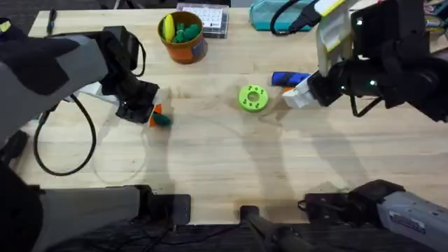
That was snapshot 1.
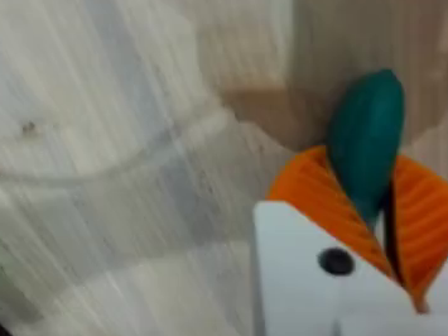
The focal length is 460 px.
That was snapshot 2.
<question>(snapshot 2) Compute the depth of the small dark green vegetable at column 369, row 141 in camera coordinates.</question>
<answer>17.6 cm</answer>
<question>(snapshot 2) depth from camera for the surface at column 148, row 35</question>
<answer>17.0 cm</answer>
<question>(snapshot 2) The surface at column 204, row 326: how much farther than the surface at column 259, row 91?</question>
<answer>9.5 cm</answer>
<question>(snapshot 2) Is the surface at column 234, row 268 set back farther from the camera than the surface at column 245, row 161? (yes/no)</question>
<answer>yes</answer>
